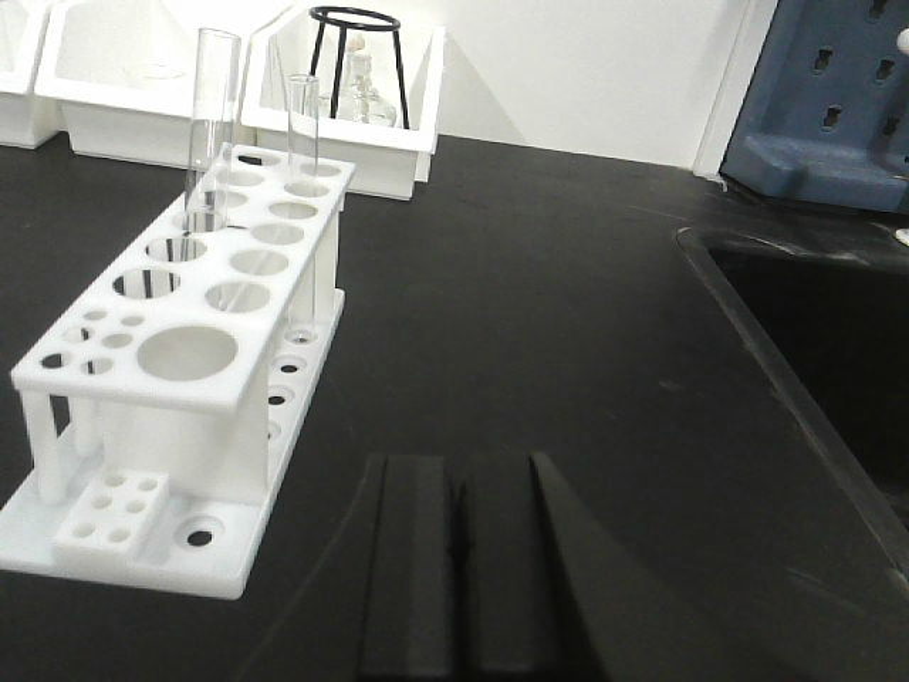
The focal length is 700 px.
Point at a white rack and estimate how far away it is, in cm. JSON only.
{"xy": [186, 384], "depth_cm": 22.3}
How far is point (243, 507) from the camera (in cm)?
29.1
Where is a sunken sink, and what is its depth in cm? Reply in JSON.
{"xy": [824, 340], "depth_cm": 66.5}
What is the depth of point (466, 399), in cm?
39.4
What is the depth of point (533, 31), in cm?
75.6
